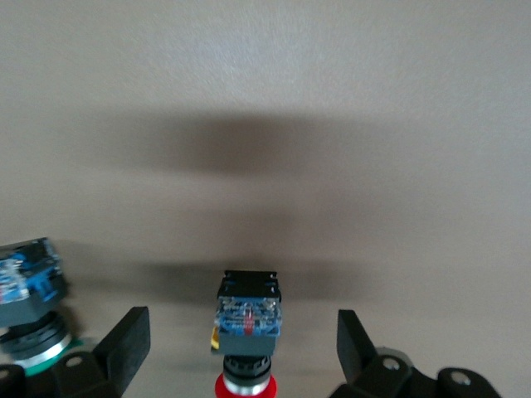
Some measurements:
Give the vertical distance between the gripper's pointing direction and the button at (247, 318) in the hand-mounted camera view. Use centimeters.

The button at (247, 318) is 0.5cm down.

How far should the end effector advance along its axis to be level with the button at (247, 318)? Use centimeters.

Looks like 0.9cm.

